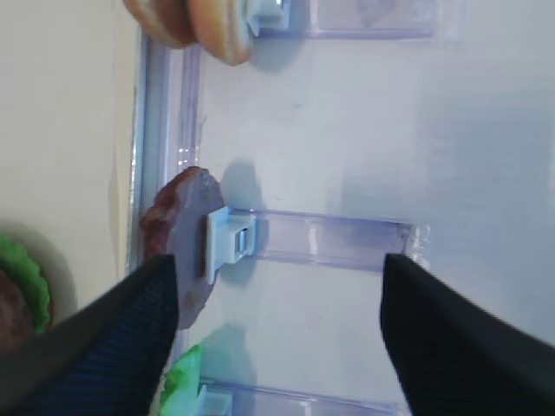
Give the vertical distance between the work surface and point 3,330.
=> About 2.0 inches.
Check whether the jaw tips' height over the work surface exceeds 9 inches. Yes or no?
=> No.
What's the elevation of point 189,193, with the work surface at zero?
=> About 2.7 inches.
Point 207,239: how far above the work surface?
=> About 1.8 inches.
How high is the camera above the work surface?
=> About 11.1 inches.
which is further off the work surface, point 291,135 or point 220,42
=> Point 220,42.
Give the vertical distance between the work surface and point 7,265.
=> About 0.9 inches.
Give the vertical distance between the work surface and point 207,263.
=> About 1.8 inches.
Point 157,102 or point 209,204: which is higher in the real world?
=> Point 209,204.
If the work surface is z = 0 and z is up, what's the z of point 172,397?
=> About 2.9 inches.
